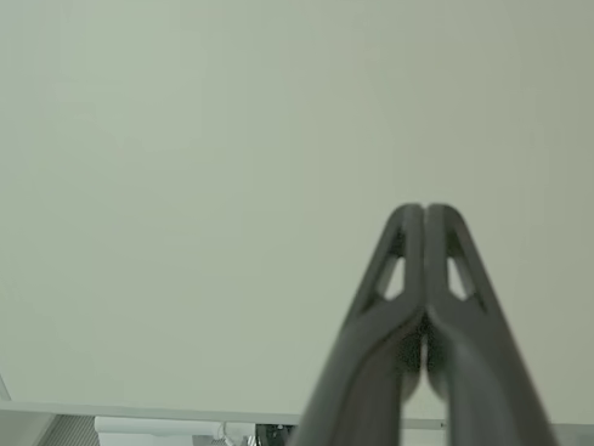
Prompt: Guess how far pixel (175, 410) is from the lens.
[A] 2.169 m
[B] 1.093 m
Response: [B] 1.093 m

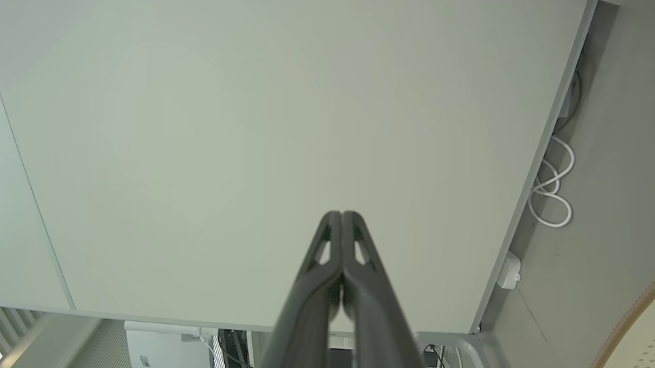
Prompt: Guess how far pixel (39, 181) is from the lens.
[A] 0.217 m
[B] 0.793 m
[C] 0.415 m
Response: [B] 0.793 m

